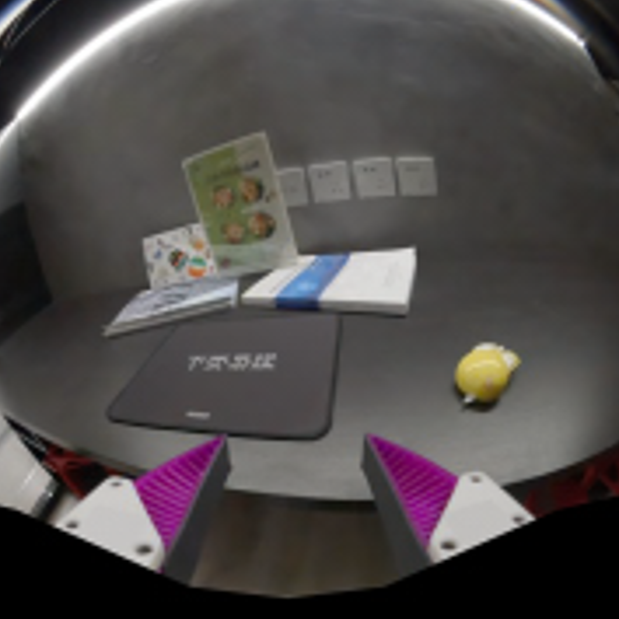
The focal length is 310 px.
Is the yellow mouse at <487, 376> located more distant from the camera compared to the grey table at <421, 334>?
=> no
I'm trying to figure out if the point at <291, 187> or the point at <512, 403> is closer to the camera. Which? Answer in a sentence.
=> The point at <512, 403> sits closer.
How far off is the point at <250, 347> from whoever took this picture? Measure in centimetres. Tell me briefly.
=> About 43.5 cm from the camera.
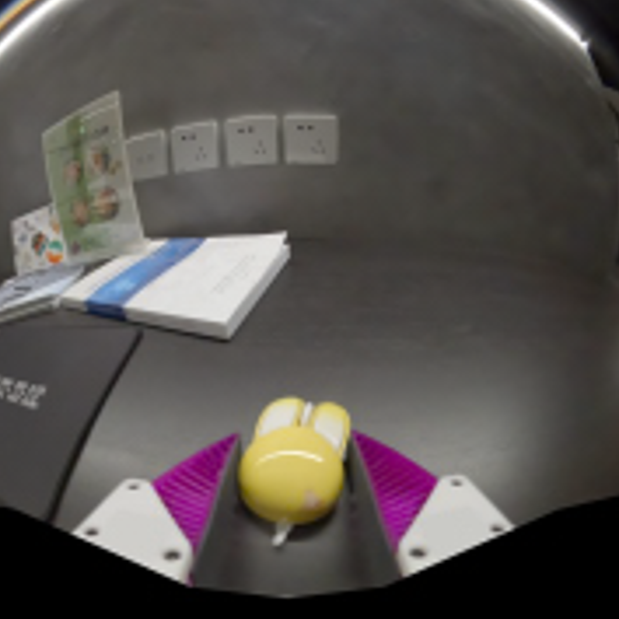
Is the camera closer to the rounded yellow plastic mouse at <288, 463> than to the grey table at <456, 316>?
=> yes
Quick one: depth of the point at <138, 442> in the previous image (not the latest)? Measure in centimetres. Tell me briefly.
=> Estimated at 28.4 cm.
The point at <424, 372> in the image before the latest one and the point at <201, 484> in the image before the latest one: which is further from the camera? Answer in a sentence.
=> The farther one is the point at <424, 372> in the image before the latest one.
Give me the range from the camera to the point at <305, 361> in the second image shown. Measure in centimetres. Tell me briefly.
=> 27.8 cm, roughly.
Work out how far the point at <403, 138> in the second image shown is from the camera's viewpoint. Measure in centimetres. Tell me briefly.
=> Looks like 46.0 cm.
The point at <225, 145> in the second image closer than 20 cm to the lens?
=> no
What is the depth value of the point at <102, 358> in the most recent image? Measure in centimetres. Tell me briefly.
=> Close to 26.1 cm.
